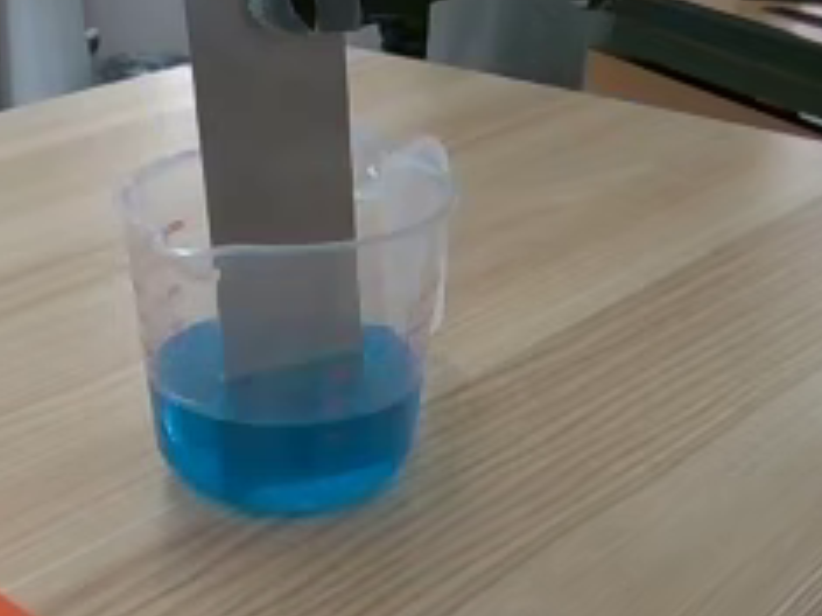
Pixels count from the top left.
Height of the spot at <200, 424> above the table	2.9 centimetres.
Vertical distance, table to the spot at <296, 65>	12.3 centimetres.
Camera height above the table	20.4 centimetres.
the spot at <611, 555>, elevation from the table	0.0 centimetres.
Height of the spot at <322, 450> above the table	2.3 centimetres.
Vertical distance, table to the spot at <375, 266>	7.8 centimetres.
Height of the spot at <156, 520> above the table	0.0 centimetres.
